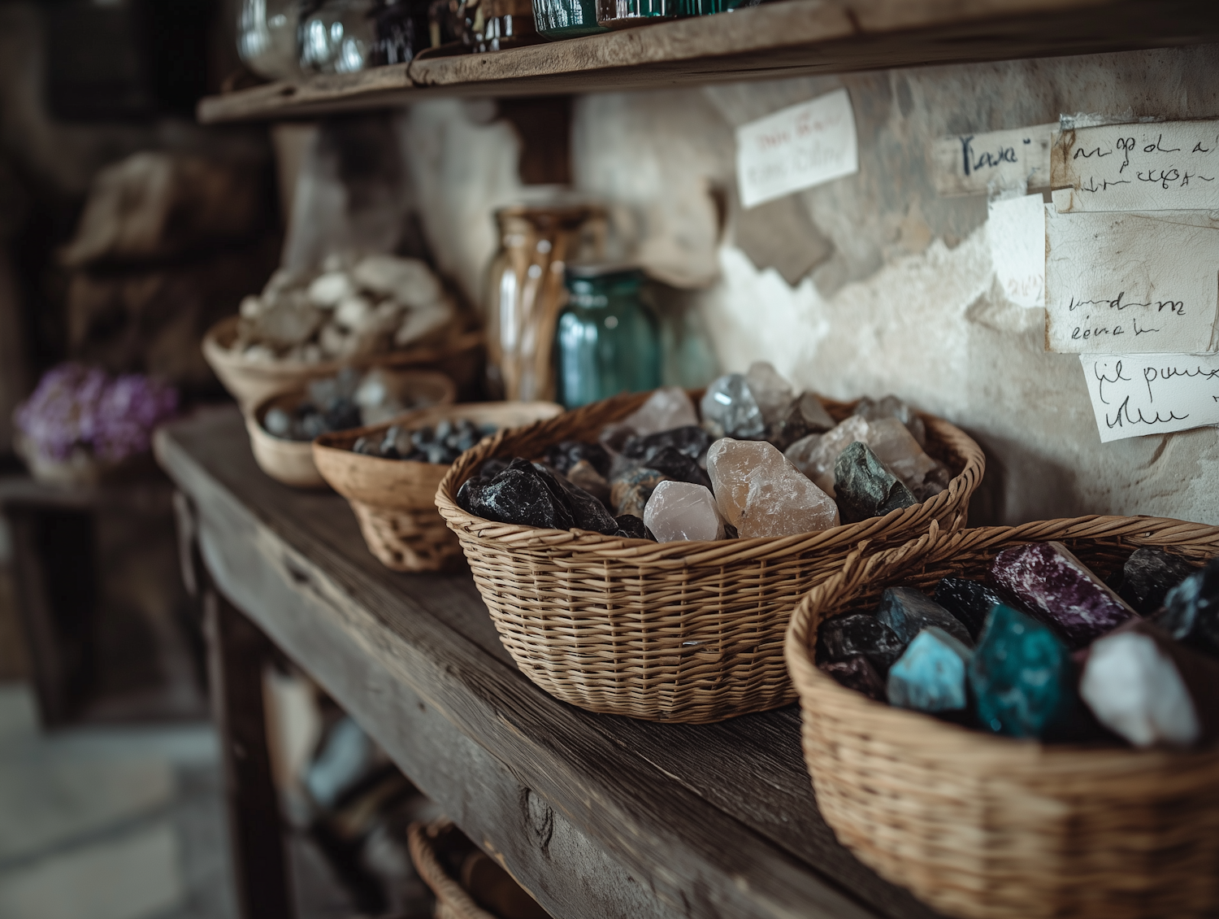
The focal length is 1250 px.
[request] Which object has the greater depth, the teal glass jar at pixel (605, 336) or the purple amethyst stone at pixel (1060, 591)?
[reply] The teal glass jar
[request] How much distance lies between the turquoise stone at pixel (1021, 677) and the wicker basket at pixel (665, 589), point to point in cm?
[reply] 19 centimetres
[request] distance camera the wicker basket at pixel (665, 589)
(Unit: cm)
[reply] 65 centimetres
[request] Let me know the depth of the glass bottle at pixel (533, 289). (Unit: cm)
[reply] 115 centimetres
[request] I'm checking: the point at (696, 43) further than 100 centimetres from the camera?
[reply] No
